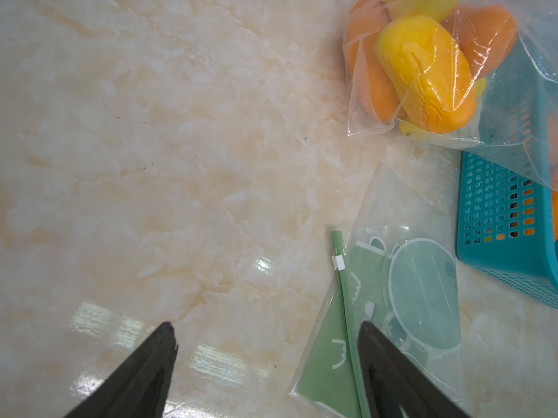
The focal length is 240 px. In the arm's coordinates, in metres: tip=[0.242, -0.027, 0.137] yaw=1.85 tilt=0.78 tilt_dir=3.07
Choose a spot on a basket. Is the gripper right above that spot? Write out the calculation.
Basket: pixel (506, 244)
Going straight down, the gripper lands at: (223, 298)
Offset right in the picture ≈ 0.293 m
Offset up in the picture ≈ 0.045 m
Picture right, in the arm's axes = (cos(yaw), sin(yaw)) = (cos(1.85), sin(1.85)) = (-0.276, 0.961)
Picture up, in the arm's axes = (-sin(yaw), cos(yaw)) = (-0.961, -0.276)
Move = offset right * picture right + offset up * picture up = 0.293 * (-0.276, 0.961) + 0.045 * (-0.961, -0.276) = (-0.124, 0.269) m
New position = tip + move = (0.242, -0.027) + (-0.124, 0.269) = (0.118, 0.242) m
Length of the move = sqrt((-0.124)^2 + 0.269^2) = 0.296 m
Lined up (within 0.02 m)? 0.296 >= 0.02, so no
